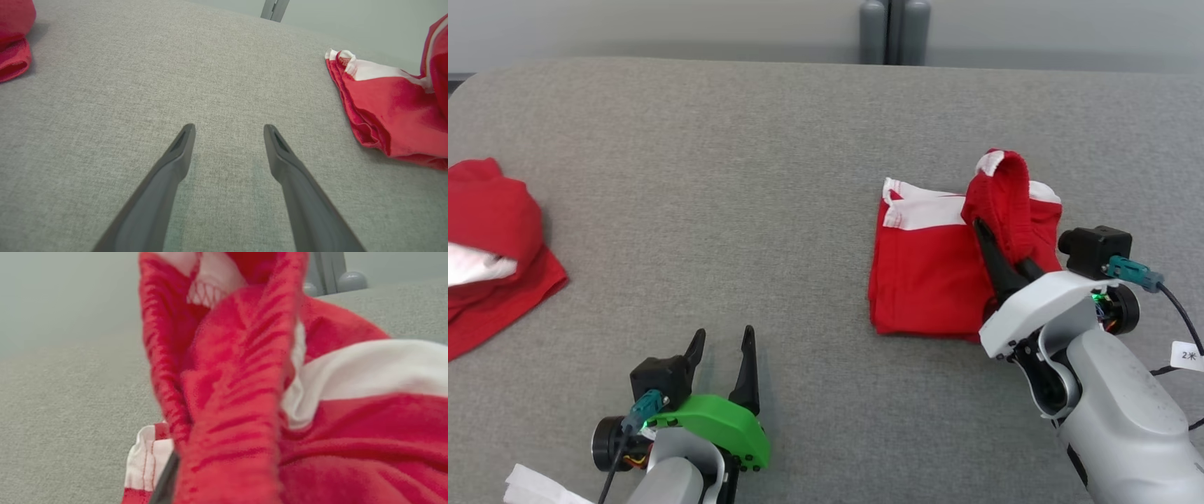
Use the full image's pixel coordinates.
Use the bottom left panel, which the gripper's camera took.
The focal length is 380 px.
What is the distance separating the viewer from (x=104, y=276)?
704 millimetres

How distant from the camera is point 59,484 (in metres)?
0.24

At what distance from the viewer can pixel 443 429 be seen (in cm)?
11.6

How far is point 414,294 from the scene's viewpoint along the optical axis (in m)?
0.28

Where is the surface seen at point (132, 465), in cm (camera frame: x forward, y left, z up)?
(20.9, 5.1, -4.9)

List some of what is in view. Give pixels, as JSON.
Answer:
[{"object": "gathered waistband", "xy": [237, 367]}]

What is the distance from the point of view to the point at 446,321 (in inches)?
9.41

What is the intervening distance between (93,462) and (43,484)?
40mm

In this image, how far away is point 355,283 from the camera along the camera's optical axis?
592 millimetres

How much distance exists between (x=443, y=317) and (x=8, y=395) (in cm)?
38.5

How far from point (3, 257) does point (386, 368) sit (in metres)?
0.81

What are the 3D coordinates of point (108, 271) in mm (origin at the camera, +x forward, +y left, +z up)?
(695, 207, 188)

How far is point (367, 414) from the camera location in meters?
0.12

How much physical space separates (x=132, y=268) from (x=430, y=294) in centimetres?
51.2

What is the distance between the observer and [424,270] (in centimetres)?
55.7
